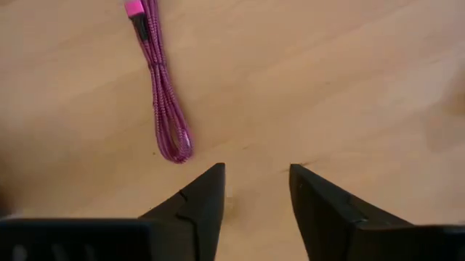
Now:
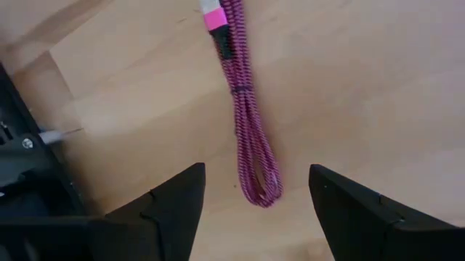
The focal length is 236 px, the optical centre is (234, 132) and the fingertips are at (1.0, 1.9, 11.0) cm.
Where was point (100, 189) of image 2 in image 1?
[8, 172]
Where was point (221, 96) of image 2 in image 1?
[141, 76]
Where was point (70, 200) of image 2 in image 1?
out of view
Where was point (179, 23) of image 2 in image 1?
[103, 14]
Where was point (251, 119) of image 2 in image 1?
[165, 89]
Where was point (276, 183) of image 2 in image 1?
[189, 144]
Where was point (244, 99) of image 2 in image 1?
[159, 73]
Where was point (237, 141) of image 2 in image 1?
[154, 110]
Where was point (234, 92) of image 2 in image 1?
[150, 67]
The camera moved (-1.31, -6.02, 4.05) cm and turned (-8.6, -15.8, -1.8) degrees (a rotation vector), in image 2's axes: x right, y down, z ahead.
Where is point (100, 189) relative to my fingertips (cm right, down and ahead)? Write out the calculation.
Same point in image 1: (8, 172)
Lens distortion: small
With the camera's turn undone = (8, 172) rotated by (8.6, 15.8, 1.8) degrees = (110, 127)
Disparity in y = 127 − 189 = -62 px
Pixels from centre = 127 − 132 = -5 px
Depth = (focal length × move down − pixels from centre × move ahead) ÷ disparity = (236 × (-6.02) − (-5) × 4.05) ÷ (-62) = (-1420.72 − (-20.25)) ÷ (-62) = -1400.47 ÷ (-62) = 22.6 cm
Right of the camera ≈ -13.0 cm
Down from the camera ≈ 5.5 cm
From the fingertips = (right, down, depth) − fingertips = (-13.0, 5.5, 22.6) − (1.0, 1.9, 11.0) = (-14.0, 3.6, 11.6) cm
If I closed now, would that point be between the fingertips? no
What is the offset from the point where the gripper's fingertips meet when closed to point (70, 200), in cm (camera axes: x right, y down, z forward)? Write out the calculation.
Same point in image 1: out of view, so can't triangulate
Depth by eye ≈ 21.5 cm
Right of the camera ≈ -15.2 cm
Down from the camera ≈ 6.3 cm
From the fingertips = (right, down, depth) − fingertips = (-15.2, 6.3, 21.5) − (1.0, 1.9, 11.0) = (-16.2, 4.4, 10.5) cm
If I closed now, would that point be between the fingertips? no
